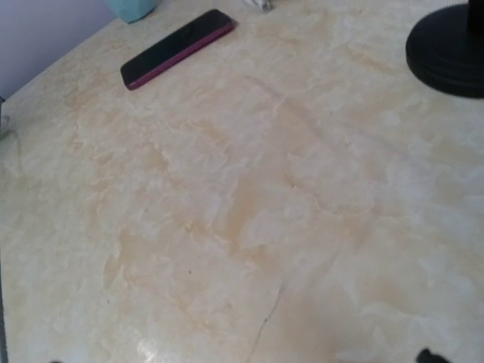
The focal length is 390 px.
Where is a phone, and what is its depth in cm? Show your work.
Location: (214, 24)
Opposite edges: (123, 79), (227, 16)
Span in the image = sqrt((227 - 123)^2 + (79 - 16)^2) = 122 px
Physical span: about 14.6 cm
Depth = focal length * physical span / span in the image = 390 * 14.6 / 122 = 46.7 cm
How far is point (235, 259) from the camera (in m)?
0.238
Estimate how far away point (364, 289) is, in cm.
19.5
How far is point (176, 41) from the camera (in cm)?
45.1
